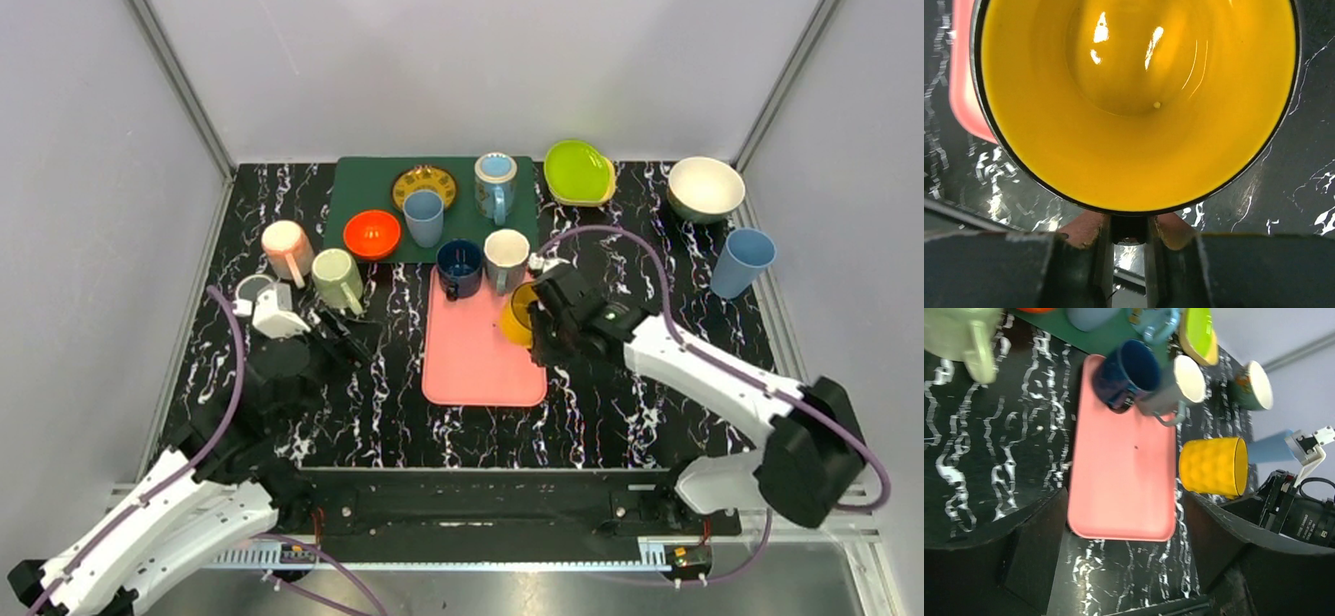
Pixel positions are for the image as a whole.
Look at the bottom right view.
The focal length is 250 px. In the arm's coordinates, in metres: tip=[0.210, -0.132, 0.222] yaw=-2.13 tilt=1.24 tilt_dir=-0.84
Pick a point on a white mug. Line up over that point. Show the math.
White mug: at (1180, 387)
Going straight down, the gripper lands at: (1019, 514)
Gap right in the image ~ 0.187 m
Gap up in the image ~ 0.201 m
Image right, in the arm's axes = (cos(yaw), sin(yaw)) = (cos(-2.13), sin(-2.13)) = (-0.531, -0.848)
Image up, in the arm's axes = (-sin(yaw), cos(yaw)) = (0.848, -0.531)
Move = gap right * image right + gap up * image up = 0.187 * (-0.531, -0.848) + 0.201 * (0.848, -0.531) = (0.071, -0.265) m
Target = tip + move = (0.210, -0.132) + (0.071, -0.265) = (0.281, -0.397) m
Length of the move = sqrt(0.071**2 + (-0.265)**2) = 0.274 m
Lined up already (within 0.02 m)? 0.274 >= 0.02, so no
